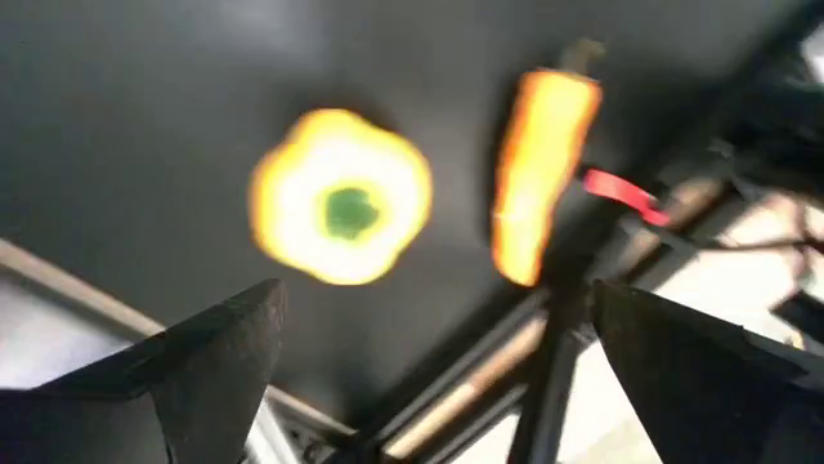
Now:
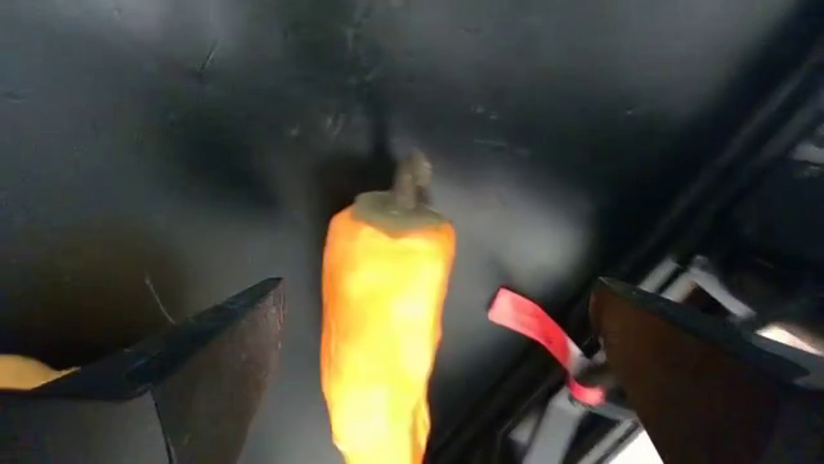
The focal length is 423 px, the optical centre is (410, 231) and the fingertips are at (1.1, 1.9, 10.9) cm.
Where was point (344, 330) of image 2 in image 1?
[529, 131]
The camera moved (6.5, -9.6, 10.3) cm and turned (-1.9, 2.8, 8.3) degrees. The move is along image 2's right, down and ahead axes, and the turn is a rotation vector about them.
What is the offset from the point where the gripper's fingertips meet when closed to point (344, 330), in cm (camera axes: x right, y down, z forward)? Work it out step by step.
In image 1: (529, 131)
Lens distortion: small
Corrected for the turn = (529, 131) rotated by (1.9, -2.8, -8.3) degrees = (491, 103)
Shift in y = 103 - 330 = -227 px
Pixels from centre = 103 - 231 = -128 px
Depth = (focal length · move down - pixels from centre · move ahead) / shift = (423 · (-9.6) - (-128) · 10.3) / (-227) = (-4060.8 - (-1318.4)) / (-227) = -2742.4 / (-227) = 12.1 cm
Right of the camera = (x - centre x) · depth / focal length = (344 - 410) · 12.1 / 423 = -1.9 cm
Down from the camera = (y - centre y) · depth / focal length = (330 - 231) · 12.1 / 423 = 2.8 cm
Offset = (right, down, depth) - fingertips = (-1.9, 2.8, 12.1) - (1.1, 1.9, 10.9) = (-3.0, 0.9, 1.2) cm
Between the fingers? maybe
